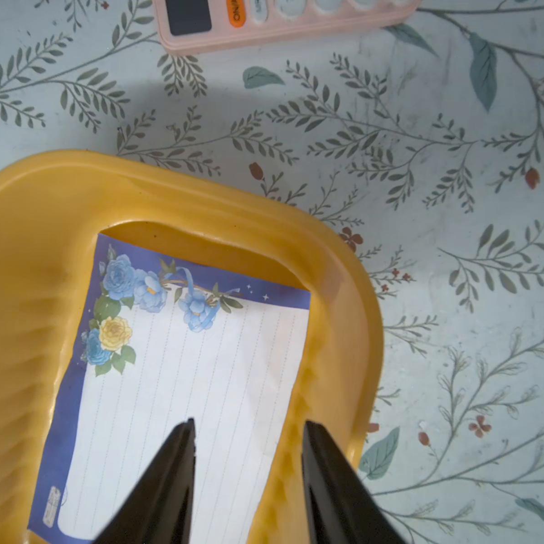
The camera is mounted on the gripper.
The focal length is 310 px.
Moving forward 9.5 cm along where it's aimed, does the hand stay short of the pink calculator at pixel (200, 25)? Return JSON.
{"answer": true}

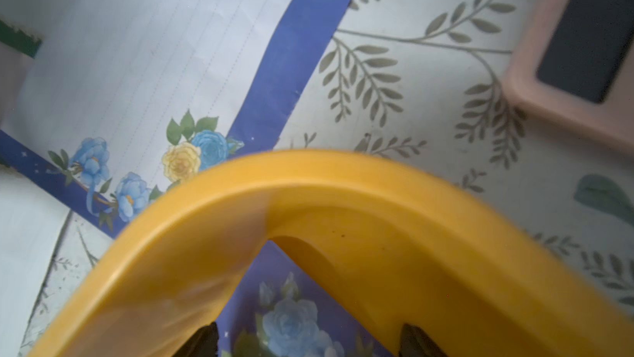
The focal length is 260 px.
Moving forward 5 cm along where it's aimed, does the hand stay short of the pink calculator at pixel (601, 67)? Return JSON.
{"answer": false}

